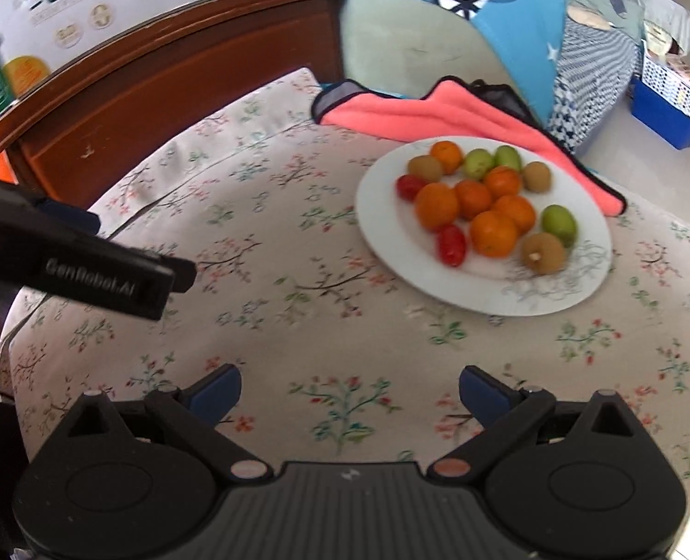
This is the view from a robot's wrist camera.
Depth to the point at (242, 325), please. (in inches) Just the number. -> 8.4
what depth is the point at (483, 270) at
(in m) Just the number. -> 0.212
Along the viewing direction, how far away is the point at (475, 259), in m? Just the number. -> 0.219
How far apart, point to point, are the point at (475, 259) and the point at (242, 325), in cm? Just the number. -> 15.9
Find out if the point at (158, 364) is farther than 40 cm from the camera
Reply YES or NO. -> NO
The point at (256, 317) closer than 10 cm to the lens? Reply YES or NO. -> NO
